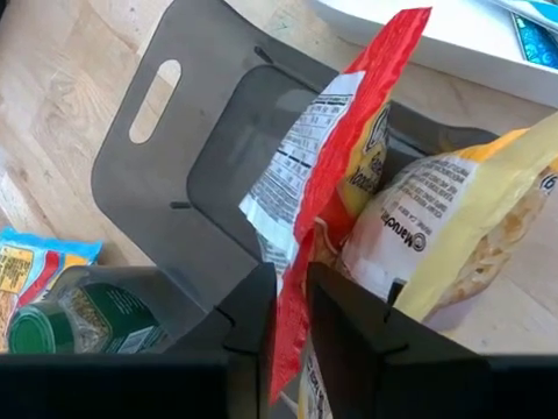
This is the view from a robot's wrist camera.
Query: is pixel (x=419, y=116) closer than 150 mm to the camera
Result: no
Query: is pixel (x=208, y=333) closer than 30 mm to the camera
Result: no
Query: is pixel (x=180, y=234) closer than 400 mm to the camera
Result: yes
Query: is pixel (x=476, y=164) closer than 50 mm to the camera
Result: no
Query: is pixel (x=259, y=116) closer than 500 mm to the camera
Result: yes
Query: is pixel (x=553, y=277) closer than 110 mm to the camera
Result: no
